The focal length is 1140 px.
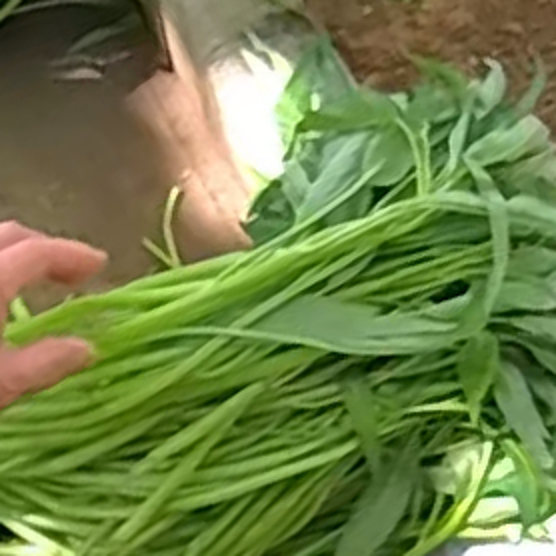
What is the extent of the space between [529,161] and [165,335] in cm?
20.3

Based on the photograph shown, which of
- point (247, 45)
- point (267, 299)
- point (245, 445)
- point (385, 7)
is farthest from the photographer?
point (385, 7)

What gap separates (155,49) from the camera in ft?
3.093

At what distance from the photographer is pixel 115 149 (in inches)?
35.61

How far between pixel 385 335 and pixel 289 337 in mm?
46

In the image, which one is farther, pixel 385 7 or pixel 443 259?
pixel 385 7

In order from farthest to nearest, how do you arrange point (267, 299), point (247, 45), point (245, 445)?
point (247, 45) > point (245, 445) > point (267, 299)

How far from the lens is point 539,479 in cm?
60.5

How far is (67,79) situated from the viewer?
94.3 cm

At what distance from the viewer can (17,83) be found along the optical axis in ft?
3.088

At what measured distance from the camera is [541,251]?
559 mm

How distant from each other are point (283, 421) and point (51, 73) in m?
0.463

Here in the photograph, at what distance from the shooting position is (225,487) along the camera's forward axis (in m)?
0.588

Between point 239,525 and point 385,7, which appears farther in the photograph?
point 385,7

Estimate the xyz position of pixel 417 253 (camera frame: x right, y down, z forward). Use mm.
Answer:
(68, -12, 560)

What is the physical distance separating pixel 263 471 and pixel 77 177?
0.383 m

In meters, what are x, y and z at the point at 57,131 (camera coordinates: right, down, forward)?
(-0.178, -0.118, 0.914)

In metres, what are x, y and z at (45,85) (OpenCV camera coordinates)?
(-0.192, -0.159, 0.938)

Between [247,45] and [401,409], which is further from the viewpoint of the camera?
[247,45]

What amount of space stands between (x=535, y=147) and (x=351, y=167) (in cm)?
10.1

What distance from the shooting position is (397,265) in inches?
22.03

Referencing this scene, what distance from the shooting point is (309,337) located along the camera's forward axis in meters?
0.547

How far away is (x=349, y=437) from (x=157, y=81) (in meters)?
0.442
